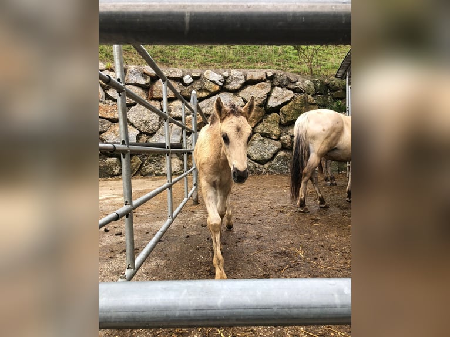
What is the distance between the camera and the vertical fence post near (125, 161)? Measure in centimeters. About 190 cm.
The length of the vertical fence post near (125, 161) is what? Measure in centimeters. Estimated 160 cm.
